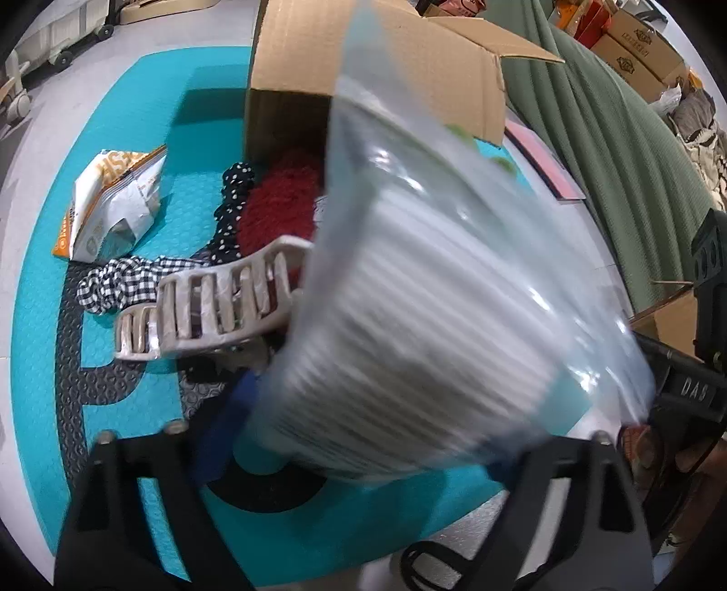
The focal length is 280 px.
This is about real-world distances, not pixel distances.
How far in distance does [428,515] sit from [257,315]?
164mm

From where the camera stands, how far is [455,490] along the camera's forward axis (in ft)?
0.475

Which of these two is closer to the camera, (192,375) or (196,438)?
(196,438)

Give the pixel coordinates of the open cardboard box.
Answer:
(295, 57)

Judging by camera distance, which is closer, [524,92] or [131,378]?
[131,378]

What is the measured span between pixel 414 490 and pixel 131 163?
25.9 cm

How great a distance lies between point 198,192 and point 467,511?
1.010 feet

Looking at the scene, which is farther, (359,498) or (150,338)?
(359,498)

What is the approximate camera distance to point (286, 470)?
0.126 meters

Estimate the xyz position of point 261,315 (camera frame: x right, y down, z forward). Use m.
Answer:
(-0.035, 0.009, 0.102)

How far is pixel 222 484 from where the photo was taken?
0.111m

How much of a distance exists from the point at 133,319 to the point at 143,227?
5.9 cm

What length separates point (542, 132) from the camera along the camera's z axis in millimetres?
636

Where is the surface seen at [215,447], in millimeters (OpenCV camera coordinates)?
(-42, 47, 66)

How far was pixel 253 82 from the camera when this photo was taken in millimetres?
94

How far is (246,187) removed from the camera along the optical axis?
6.16 inches

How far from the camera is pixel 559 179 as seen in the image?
1.489 feet

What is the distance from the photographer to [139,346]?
0.102 meters
